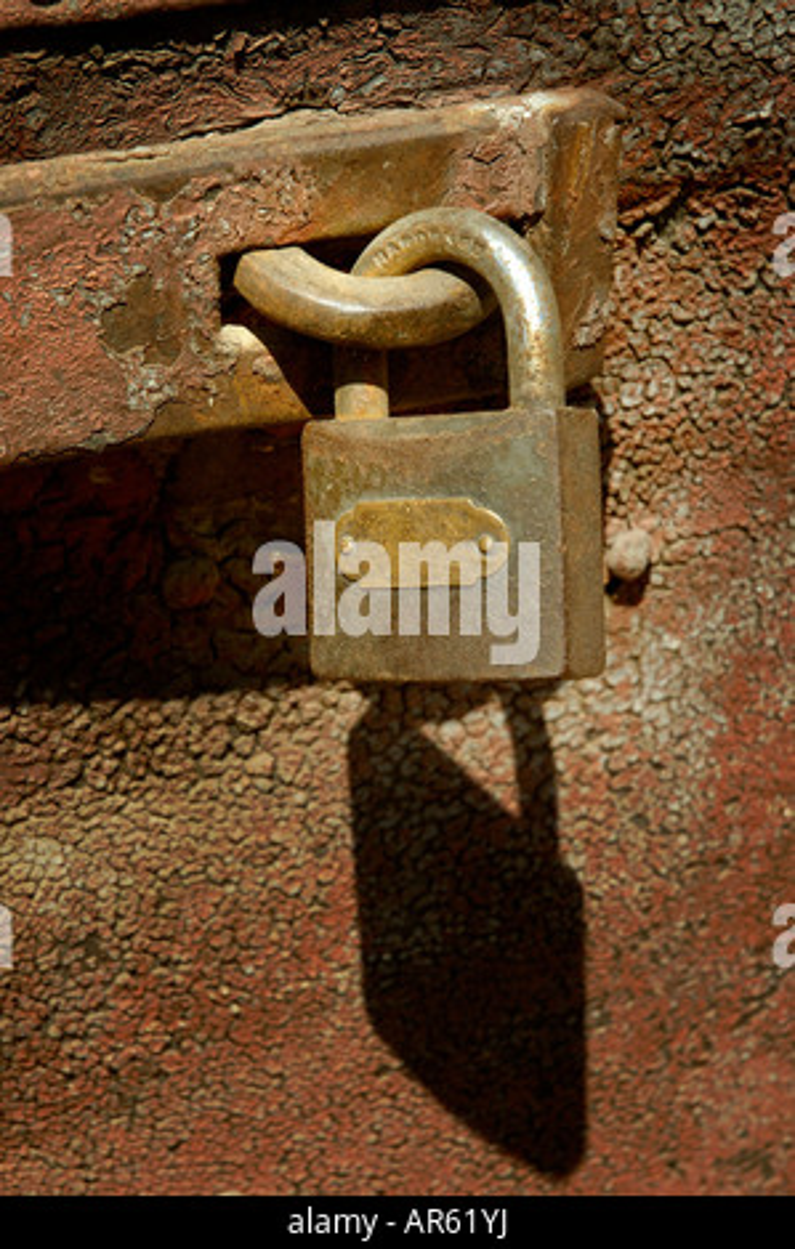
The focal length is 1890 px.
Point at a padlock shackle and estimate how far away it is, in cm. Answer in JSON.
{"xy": [501, 277], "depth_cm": 31.9}
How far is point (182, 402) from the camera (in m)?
0.35
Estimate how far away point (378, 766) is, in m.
0.40
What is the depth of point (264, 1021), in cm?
41.5
